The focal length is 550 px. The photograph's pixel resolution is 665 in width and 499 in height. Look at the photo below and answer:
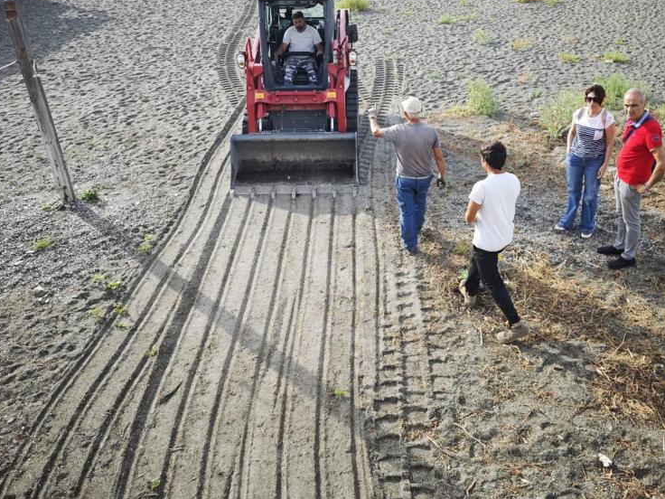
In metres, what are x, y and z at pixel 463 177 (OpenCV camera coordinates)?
(2.00, -1.10, 8.24)

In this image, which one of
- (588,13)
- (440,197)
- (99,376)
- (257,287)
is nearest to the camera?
(99,376)

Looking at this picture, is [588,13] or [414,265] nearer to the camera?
[414,265]

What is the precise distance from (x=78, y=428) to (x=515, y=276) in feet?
15.1

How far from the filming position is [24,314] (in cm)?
620

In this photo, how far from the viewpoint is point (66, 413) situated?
5.02 meters

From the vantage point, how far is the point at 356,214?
297 inches

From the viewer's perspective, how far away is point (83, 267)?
6878 millimetres

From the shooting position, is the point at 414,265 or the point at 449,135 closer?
the point at 414,265

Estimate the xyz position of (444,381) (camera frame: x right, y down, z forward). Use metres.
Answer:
(1.03, 1.20, 4.99)

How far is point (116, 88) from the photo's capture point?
41.6 ft

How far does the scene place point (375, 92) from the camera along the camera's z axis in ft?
38.5

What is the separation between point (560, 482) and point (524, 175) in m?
5.21

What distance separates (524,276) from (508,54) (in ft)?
31.6

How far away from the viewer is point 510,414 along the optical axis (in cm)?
463

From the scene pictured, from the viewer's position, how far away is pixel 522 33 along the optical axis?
50.9 feet

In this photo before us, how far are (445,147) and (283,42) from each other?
3.19 meters

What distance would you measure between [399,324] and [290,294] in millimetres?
1297

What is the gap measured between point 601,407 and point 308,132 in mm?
5790

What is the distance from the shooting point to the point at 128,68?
46.0 feet

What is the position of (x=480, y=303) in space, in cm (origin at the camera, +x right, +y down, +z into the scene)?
(160, 58, 587)

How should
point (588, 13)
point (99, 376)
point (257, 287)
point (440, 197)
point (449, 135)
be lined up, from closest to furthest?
point (99, 376) → point (257, 287) → point (440, 197) → point (449, 135) → point (588, 13)

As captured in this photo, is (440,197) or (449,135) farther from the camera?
(449,135)
